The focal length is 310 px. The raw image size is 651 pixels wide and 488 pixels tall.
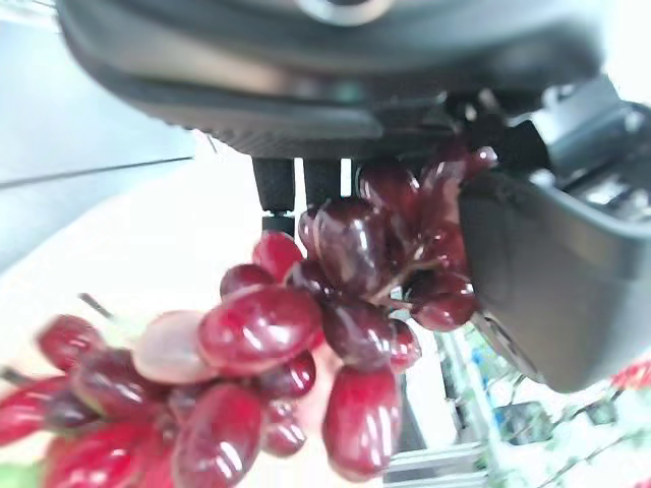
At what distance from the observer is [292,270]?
0.083 meters

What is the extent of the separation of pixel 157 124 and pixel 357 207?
439mm

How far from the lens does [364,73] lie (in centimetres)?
4.7

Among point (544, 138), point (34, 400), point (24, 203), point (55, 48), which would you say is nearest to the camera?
point (544, 138)

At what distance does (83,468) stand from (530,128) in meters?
0.121

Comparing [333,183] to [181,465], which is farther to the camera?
[333,183]

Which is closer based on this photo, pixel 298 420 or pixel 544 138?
pixel 544 138

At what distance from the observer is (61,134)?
0.281 meters

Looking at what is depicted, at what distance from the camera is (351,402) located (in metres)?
0.082

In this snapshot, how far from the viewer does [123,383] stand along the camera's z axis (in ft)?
0.250

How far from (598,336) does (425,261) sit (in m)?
0.040

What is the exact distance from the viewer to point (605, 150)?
6.5 cm

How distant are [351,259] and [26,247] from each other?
0.285 meters

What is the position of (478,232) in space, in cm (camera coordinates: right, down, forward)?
(3.6, -0.6, 8.2)

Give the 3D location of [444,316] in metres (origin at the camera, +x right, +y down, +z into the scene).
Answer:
(0.028, 0.017, 0.086)

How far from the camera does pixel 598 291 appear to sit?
2.41 inches

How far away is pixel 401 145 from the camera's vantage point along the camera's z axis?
7.6 centimetres

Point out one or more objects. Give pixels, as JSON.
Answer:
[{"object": "glossy red berries", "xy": [303, 345]}]
